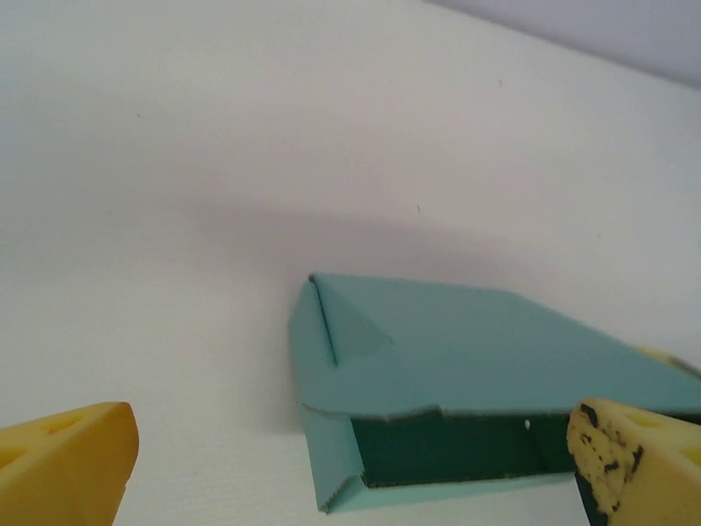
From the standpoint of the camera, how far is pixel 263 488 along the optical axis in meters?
0.222

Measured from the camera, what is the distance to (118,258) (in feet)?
0.754

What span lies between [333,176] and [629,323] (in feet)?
0.966

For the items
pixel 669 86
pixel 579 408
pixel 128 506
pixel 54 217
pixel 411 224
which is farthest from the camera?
pixel 669 86

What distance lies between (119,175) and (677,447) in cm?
26.6

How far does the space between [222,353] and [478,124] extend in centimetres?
29.4

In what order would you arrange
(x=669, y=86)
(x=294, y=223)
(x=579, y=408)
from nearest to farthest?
(x=579, y=408) < (x=294, y=223) < (x=669, y=86)

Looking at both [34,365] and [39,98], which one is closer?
[34,365]

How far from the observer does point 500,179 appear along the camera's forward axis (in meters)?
0.371

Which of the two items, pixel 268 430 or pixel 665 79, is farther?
pixel 665 79

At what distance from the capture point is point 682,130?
0.537 metres

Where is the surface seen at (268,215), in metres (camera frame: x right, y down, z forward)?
(-0.049, -0.030, 0.273)

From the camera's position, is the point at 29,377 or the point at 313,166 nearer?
the point at 29,377

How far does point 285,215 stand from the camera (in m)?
0.278

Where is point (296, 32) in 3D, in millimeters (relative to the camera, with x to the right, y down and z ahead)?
(-39, -180, 333)

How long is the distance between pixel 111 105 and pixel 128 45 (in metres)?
0.048

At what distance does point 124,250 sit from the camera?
232mm

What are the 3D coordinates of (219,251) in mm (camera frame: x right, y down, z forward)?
(-75, -7, 253)

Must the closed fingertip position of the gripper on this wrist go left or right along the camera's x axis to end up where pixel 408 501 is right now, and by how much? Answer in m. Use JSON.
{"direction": "right", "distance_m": 0.033}

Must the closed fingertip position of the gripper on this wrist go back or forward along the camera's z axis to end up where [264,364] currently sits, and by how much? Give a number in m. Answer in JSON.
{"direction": "forward", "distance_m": 0.149}

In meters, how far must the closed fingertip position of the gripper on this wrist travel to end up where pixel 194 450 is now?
0.157

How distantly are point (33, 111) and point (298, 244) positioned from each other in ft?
0.543

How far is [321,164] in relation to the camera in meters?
0.302

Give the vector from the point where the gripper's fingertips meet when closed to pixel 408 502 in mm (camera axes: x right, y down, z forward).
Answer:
(34, 104, 154)

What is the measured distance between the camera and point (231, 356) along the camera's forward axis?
23.7 cm

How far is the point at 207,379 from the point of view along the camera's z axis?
0.748 ft

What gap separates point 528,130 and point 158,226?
343 mm
